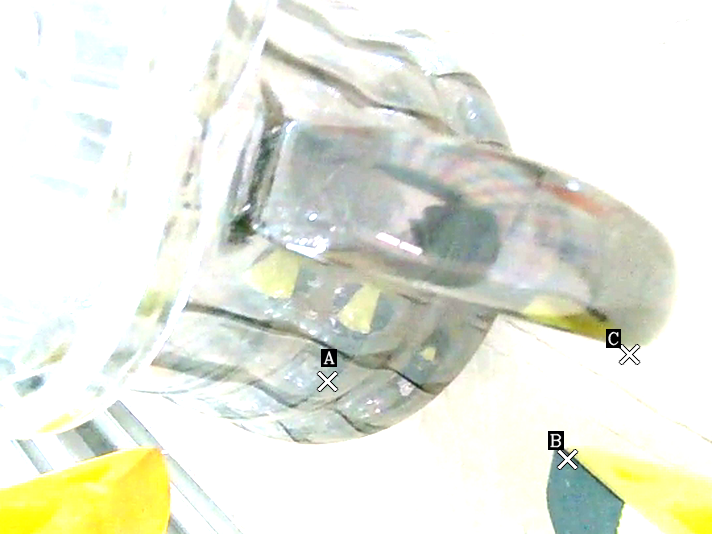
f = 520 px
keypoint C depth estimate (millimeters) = 113
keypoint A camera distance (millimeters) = 96
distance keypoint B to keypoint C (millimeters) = 39
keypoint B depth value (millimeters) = 85
